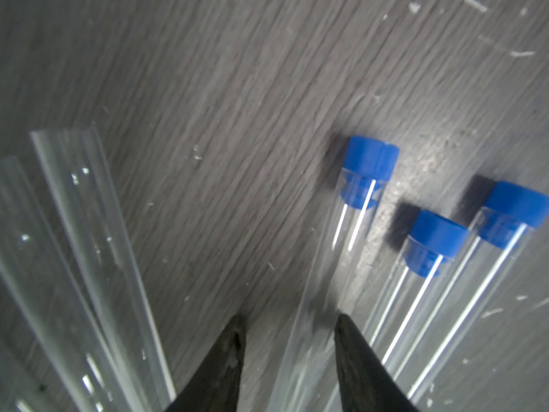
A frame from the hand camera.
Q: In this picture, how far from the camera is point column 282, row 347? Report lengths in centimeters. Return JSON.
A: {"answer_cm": 10.1}
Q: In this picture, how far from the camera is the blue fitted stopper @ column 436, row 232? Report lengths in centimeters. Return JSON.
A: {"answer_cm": 7.5}
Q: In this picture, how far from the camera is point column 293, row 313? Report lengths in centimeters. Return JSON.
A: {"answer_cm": 9.7}
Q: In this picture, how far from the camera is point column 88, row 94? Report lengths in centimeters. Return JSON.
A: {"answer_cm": 7.5}
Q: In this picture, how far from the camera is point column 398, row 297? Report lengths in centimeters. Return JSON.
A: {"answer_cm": 9.5}
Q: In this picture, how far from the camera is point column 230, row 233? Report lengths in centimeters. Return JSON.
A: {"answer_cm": 8.7}
